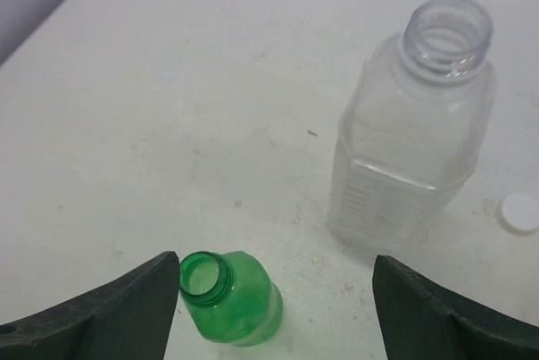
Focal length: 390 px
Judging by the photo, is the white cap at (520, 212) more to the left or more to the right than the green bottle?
Right
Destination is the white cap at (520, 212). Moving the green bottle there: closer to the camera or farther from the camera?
Farther
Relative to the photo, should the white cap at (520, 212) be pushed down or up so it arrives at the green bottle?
Down
